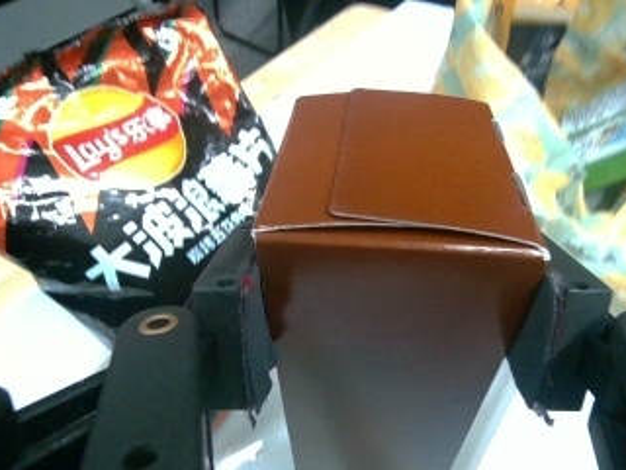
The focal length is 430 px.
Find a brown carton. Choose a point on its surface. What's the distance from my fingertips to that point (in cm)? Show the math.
Where the fingertips would meet: at (380, 260), depth ≈ 11.2 cm
Brown carton: at (402, 249), depth ≈ 7.7 cm
Ahead = object depth - fingertip depth = 7.7 - 11.2 = -3.5 cm
Right of the fingertips ≈ 0.0 cm
Down from the fingertips ≈ -0.4 cm
Straight-line distance = √(ahead² + right² + down²) = √((-3.5)² + 0.0² + (-0.4)²) = 3.5 cm
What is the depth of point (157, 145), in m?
0.198
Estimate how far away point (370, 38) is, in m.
0.550
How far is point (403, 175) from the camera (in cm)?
9.1
